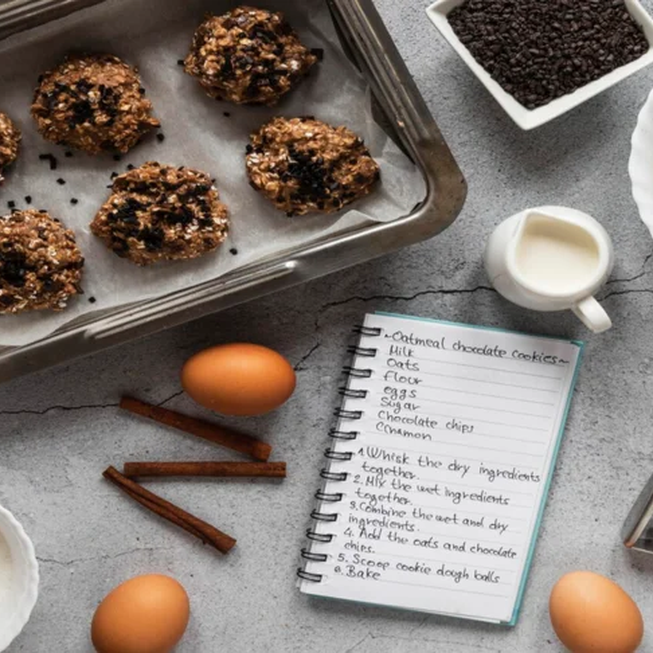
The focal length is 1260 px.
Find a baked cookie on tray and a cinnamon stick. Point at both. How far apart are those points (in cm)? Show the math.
Baked cookie on tray: pixel (161, 215), depth ≈ 60.3 cm
Cinnamon stick: pixel (207, 469), depth ≈ 64.1 cm
Difference in the image plane ≈ 12.7 cm
Depth difference = 64.1 - 60.3 = 3.8 cm
Distance = √(difference in the image plane² + depth difference²) = √(12.7² + 3.8²) = 13.3 cm
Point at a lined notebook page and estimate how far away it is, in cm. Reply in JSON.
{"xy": [440, 468], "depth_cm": 64.8}
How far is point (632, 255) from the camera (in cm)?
64.9
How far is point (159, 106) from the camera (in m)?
0.622
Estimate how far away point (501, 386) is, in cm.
64.4
